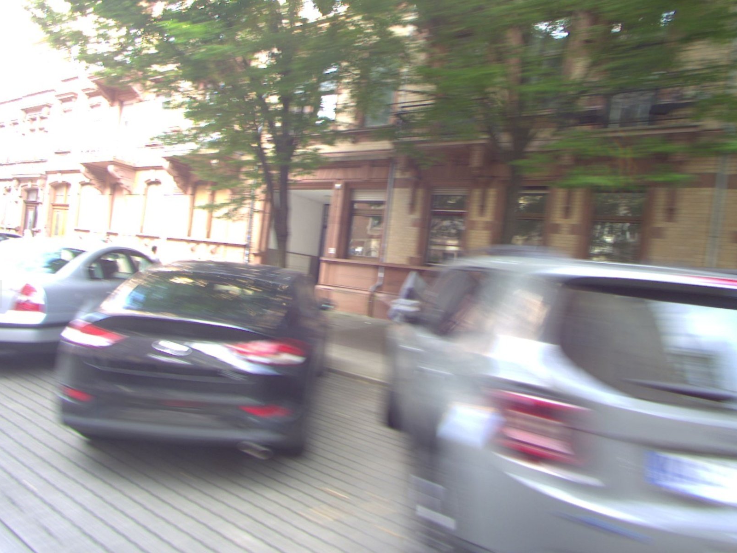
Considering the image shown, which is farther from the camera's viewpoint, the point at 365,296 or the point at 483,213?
the point at 365,296

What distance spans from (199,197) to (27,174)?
14129mm

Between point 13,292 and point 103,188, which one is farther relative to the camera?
point 103,188

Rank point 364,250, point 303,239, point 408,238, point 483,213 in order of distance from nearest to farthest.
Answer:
point 483,213 → point 408,238 → point 364,250 → point 303,239

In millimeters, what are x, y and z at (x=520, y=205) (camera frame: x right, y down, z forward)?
(2549, -1143, 7639)

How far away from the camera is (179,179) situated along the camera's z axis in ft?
57.0

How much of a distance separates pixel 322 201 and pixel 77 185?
44.7 ft

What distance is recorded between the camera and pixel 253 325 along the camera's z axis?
2954 millimetres

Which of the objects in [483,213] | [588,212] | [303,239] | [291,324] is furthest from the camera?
[303,239]

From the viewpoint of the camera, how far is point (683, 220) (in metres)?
9.20

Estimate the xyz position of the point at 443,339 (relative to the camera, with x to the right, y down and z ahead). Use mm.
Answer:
(412, 334, 2495)

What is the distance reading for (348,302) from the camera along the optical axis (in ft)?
43.9

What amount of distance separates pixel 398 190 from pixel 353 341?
17.5 ft

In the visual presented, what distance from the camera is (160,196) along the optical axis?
756 inches

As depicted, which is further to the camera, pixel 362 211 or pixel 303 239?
pixel 303 239

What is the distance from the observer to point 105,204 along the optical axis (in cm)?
2121

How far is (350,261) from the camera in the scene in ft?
44.4

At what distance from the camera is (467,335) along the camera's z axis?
7.31ft

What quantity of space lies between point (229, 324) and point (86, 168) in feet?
71.3

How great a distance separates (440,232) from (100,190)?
51.5ft

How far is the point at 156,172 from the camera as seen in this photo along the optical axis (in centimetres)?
1919

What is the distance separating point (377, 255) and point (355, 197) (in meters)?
2.83

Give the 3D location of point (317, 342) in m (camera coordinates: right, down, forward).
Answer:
(-0.41, 0.50, 3.57)
